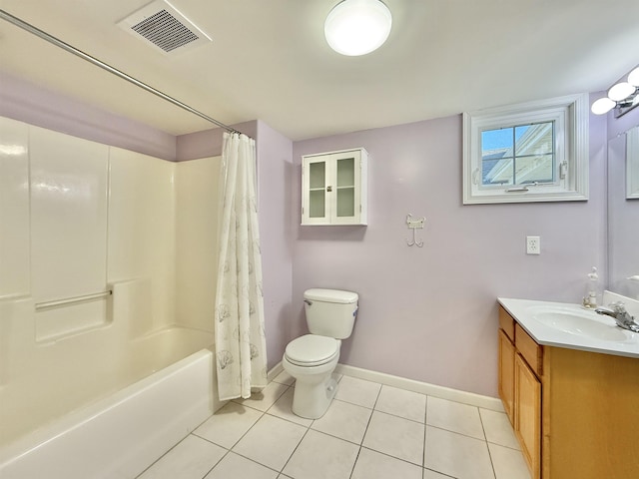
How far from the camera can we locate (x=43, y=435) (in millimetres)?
997

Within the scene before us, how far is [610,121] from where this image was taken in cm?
150

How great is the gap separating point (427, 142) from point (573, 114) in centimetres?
85

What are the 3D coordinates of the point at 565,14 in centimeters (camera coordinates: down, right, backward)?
(-91, 100, -102)

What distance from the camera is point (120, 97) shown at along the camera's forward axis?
1.68 metres

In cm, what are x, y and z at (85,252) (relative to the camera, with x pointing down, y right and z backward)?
(9, -158, -169)

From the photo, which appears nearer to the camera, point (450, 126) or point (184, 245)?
point (450, 126)

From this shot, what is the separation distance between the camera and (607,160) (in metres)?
1.51

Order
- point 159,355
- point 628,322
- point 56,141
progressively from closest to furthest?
point 628,322, point 56,141, point 159,355

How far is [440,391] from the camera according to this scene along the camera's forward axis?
1881 millimetres

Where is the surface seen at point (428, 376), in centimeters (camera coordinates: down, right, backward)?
(106, 84, -193)

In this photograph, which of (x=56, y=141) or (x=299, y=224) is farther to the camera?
(x=299, y=224)

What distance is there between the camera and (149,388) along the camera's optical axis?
1.32 m

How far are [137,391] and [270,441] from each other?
79cm

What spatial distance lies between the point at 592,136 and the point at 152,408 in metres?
3.00

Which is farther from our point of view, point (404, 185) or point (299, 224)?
point (299, 224)

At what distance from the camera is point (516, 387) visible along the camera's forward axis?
1.41m

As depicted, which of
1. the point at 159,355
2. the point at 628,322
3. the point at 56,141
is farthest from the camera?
the point at 159,355

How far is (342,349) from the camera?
7.21ft

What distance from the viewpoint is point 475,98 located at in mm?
1626

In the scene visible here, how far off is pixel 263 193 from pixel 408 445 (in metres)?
1.95

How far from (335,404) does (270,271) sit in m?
1.11

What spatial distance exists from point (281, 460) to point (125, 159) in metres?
2.26
